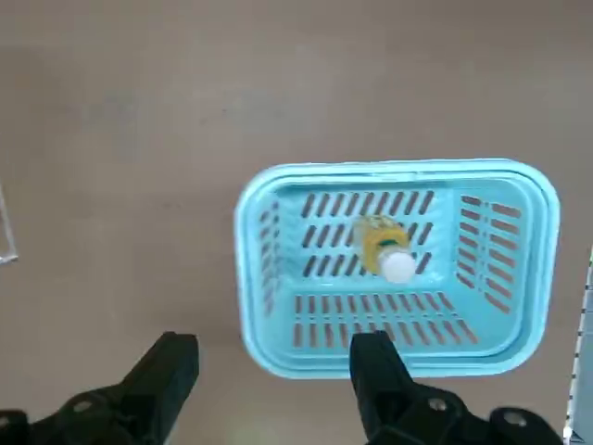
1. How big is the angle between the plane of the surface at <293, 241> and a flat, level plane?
5°
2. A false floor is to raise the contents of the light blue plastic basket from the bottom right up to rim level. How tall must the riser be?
17.9 centimetres
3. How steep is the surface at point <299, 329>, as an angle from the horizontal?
84°
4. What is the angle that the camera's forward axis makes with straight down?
12°
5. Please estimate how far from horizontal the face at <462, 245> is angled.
84°
